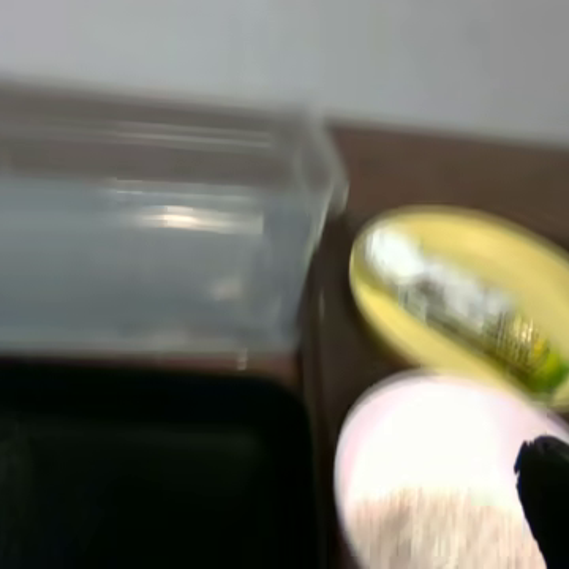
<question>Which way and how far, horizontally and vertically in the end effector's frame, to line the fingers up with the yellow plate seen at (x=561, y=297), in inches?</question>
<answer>8.3 inches right, 3.9 inches down</answer>
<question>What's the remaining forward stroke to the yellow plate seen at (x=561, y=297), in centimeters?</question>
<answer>25.9 centimeters</answer>
